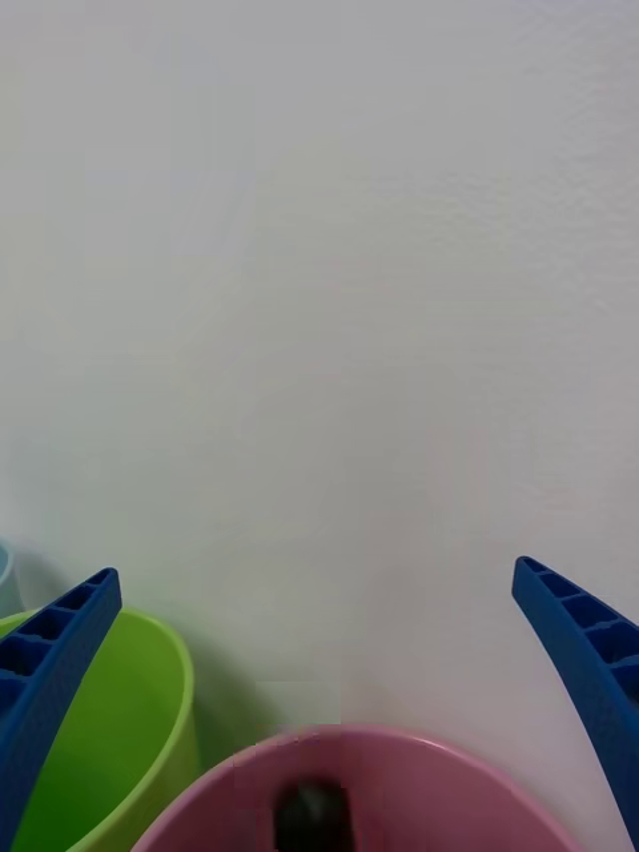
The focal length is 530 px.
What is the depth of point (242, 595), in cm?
28.9
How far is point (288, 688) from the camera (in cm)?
29.2
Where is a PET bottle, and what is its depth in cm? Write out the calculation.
Position in the image: (314, 815)
Edges: (273, 814), (349, 814)
Span in pixels = 349 − 273 = 76 px
Physical span ≈ 3.2 cm
Distance = focal length × physical span ÷ span in pixels = 530 × 3.2 ÷ 76 = 22.3 cm
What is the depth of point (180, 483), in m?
0.29
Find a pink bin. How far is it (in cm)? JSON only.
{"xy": [400, 786], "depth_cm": 21.7}
